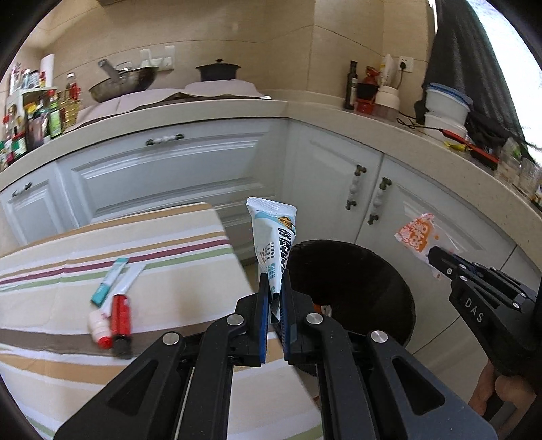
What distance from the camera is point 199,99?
513mm

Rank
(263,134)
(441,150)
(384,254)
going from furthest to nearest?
(263,134) > (384,254) > (441,150)

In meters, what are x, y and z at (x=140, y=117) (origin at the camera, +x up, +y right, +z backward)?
(0.303, -0.370, -0.429)

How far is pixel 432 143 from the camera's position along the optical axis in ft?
0.838

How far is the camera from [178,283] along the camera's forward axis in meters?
0.225

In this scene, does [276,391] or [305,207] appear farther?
[305,207]

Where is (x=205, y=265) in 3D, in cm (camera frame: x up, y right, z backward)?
(-5.0, -8.8, -25.3)

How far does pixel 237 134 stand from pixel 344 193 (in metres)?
0.382

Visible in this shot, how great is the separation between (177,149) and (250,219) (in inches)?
16.30

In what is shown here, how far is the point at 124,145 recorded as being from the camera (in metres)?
0.456

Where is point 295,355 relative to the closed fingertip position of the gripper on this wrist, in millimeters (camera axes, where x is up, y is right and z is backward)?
(-12, 8, 65)

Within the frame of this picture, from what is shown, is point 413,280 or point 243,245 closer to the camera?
point 413,280

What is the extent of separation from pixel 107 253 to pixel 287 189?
0.659 m

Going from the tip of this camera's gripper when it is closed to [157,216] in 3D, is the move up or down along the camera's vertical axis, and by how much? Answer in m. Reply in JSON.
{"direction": "up", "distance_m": 0.054}

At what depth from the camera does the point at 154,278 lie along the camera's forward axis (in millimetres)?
227

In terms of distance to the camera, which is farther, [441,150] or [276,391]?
[441,150]

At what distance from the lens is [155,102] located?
1.510 feet

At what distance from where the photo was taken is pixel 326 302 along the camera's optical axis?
472 mm

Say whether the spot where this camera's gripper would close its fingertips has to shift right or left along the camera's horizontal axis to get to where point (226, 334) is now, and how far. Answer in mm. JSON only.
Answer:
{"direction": "left", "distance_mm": 17}

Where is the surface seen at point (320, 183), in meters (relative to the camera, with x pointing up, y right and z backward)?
(0.133, 0.143, -0.611)

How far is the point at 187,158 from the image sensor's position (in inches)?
23.20

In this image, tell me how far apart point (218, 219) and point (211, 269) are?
0.380 feet

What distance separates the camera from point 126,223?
31.0 centimetres

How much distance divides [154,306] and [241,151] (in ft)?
1.908

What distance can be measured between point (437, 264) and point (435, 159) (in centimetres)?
22.9

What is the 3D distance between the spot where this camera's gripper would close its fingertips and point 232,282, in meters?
0.121

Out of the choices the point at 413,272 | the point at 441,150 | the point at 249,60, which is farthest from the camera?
the point at 249,60
